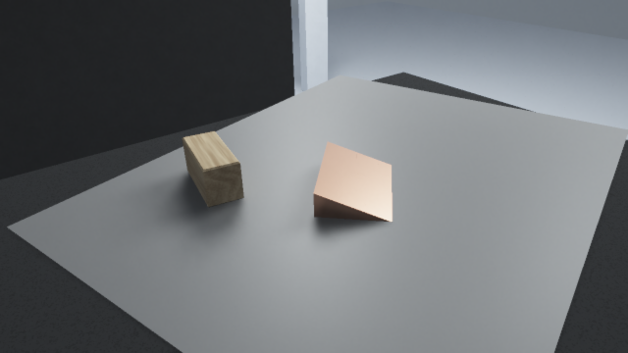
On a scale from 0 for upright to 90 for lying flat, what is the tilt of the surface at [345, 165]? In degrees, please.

70

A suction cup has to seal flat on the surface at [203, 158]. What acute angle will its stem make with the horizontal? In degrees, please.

89

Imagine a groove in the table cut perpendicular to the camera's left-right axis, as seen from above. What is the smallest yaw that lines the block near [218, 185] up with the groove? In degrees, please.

26

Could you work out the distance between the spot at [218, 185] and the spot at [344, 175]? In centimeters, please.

10.1

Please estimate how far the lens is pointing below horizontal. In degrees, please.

29

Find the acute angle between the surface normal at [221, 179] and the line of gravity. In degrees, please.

90

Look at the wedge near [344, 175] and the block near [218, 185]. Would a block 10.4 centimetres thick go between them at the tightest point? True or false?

False

